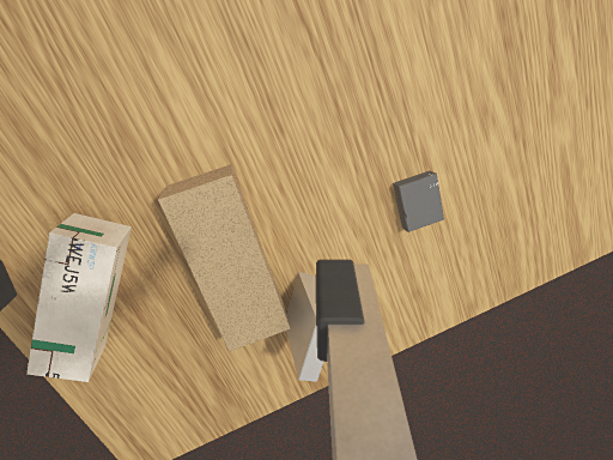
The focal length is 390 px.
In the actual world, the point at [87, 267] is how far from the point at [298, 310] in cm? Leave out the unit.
19.2

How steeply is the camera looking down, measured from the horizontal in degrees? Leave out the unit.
68

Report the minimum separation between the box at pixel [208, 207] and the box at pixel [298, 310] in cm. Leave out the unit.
0.7

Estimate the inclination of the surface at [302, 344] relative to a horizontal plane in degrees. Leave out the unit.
89

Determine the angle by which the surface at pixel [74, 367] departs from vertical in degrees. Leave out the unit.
90

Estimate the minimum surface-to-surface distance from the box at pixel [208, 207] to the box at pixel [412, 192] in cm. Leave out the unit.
14.9

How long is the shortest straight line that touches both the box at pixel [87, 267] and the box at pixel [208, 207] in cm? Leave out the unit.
4.6

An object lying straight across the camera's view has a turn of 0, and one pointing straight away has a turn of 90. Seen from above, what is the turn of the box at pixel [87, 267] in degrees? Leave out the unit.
71

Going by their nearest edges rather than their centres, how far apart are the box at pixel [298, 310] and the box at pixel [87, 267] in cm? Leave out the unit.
17.1

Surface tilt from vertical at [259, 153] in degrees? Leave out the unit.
90

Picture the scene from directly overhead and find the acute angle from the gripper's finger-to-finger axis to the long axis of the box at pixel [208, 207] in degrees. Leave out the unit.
73

